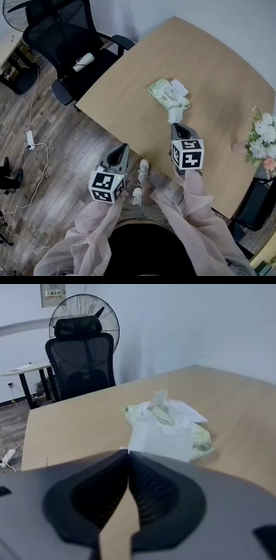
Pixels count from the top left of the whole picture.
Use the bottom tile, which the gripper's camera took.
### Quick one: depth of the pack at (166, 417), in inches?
9.7 in, roughly.

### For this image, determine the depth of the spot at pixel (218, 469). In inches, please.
I'd say 8.9 in.

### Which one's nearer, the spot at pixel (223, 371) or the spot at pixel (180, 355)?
Going with the spot at pixel (223, 371).

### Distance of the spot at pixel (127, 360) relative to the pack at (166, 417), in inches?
They're about 58.7 in apart.

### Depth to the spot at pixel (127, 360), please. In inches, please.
59.8 in.

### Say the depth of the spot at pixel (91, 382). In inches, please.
Roughly 37.4 in.

